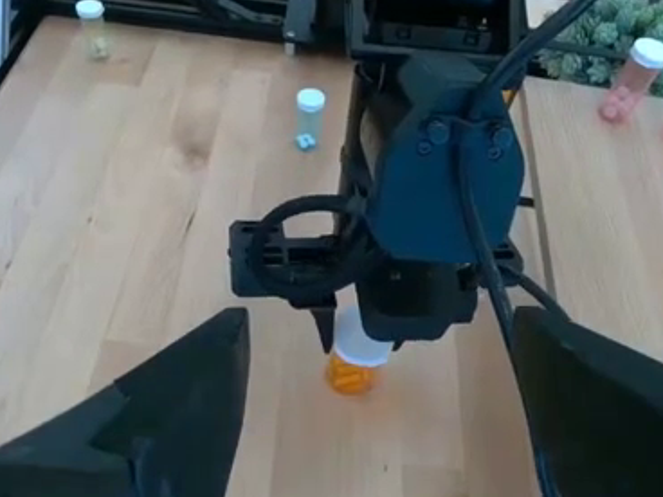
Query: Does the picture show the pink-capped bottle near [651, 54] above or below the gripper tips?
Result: In the picture, the pink-capped bottle near [651, 54] is above the gripper tips.
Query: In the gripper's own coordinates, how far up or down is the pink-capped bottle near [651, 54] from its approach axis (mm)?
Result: A correction of 33 millimeters up.
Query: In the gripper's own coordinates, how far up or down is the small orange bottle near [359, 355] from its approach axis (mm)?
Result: A correction of 161 millimeters down.
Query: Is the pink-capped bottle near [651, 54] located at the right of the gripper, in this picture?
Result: yes
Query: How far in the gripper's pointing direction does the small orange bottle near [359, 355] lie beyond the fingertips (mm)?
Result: Estimated 251 millimeters.
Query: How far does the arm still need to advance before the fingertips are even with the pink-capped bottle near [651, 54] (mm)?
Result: Roughly 335 millimeters.
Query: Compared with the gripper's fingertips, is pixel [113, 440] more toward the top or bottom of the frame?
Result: Pixel [113, 440] is closer to the bottom edge than the gripper's fingertips.
